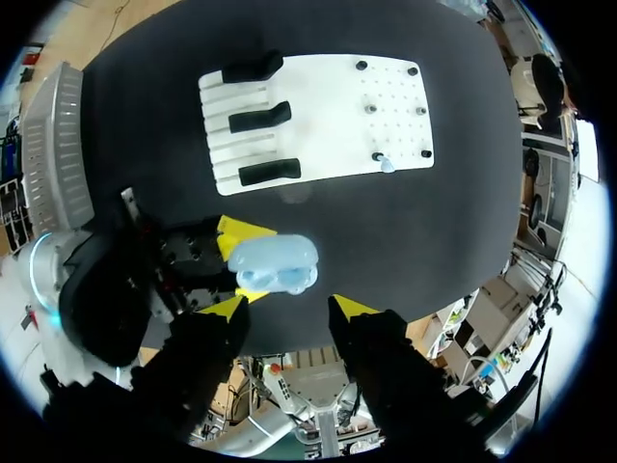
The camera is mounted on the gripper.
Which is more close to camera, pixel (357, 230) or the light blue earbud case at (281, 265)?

the light blue earbud case at (281, 265)

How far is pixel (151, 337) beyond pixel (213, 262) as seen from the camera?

0.212 meters

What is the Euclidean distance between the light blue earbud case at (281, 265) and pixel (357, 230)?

0.195 meters

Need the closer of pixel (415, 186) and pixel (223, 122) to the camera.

pixel (223, 122)

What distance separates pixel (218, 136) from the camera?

0.210 meters

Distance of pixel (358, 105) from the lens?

0.207 meters

